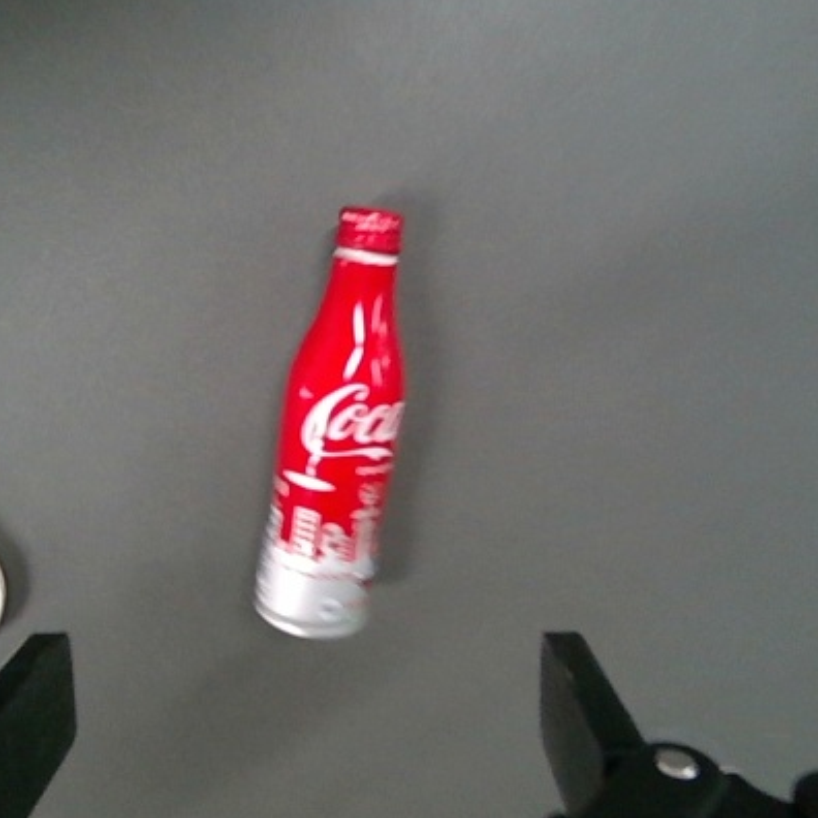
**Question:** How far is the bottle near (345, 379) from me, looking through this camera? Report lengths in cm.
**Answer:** Approx. 32.1 centimetres

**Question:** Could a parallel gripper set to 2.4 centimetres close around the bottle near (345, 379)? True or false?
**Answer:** False

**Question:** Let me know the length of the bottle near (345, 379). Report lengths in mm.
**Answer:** Approx. 185 millimetres

